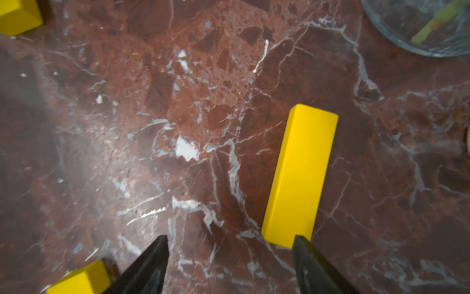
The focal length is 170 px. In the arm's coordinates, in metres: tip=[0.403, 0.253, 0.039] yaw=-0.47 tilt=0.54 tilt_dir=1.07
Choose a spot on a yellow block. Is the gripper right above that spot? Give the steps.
Yellow block: at (299, 175)
Going straight down, the gripper lands at: (231, 222)
Error right in the picture: about 0.046 m
Error up in the picture: about 0.035 m
Picture right, in the arm's axes = (cos(yaw), sin(yaw)) = (cos(-0.47), sin(-0.47)) = (0.892, -0.453)
Picture up, in the arm's axes = (-sin(yaw), cos(yaw)) = (0.453, 0.892)
Move = error right * picture right + error up * picture up = 0.046 * (0.892, -0.453) + 0.035 * (0.453, 0.892) = (0.057, 0.010) m
New position = tip + move = (0.403, 0.253) + (0.057, 0.010) = (0.460, 0.263) m
Length of the move = sqrt(0.057^2 + 0.010^2) = 0.058 m
Lined up (within 0.02 m)? 0.058 >= 0.02, so no
